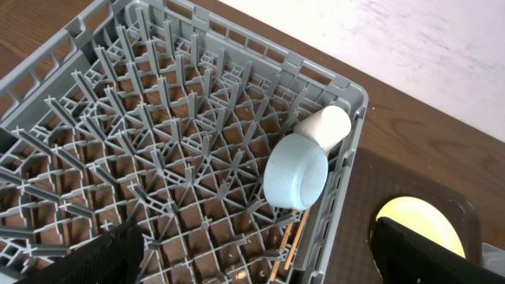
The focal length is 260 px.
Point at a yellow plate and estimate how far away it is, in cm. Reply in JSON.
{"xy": [409, 210], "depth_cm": 48.2}
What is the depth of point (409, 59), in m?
0.551
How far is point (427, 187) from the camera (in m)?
0.521
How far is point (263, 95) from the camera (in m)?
0.524
